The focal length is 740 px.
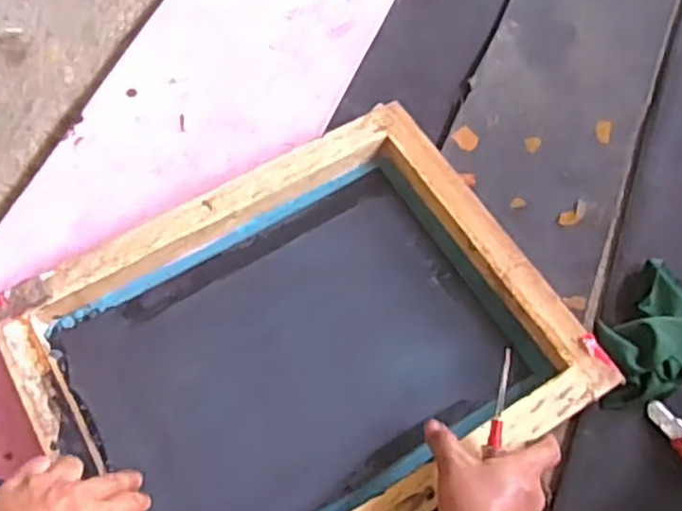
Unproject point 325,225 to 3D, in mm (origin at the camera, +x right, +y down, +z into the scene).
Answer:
(-17, -32, 783)

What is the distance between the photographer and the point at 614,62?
0.891 m

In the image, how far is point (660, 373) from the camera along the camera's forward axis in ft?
2.279

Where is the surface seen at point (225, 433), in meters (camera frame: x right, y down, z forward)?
(-0.113, 0.174, 0.728)

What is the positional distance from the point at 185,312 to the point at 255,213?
4.89 inches

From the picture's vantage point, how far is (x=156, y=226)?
0.734m

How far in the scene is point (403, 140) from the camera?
78.2 cm

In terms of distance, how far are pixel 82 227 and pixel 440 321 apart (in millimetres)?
388

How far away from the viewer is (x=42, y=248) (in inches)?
30.10

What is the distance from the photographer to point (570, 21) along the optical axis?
91.7cm

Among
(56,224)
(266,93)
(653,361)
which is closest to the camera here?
(653,361)

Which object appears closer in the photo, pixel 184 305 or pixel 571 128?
pixel 184 305

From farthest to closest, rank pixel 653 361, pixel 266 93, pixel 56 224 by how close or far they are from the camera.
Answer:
pixel 266 93
pixel 56 224
pixel 653 361

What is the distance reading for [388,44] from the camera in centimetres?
90.0

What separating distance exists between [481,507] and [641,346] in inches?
9.49

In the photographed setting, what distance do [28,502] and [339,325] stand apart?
334mm

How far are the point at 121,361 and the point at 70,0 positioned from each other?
1.654ft

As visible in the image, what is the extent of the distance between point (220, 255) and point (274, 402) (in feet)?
0.522

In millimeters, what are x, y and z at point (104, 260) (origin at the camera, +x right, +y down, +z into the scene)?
(-230, 5, 719)

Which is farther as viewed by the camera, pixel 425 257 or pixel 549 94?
pixel 549 94

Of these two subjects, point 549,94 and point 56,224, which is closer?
point 56,224

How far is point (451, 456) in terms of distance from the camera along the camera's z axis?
607 mm

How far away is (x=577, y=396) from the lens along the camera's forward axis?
671mm
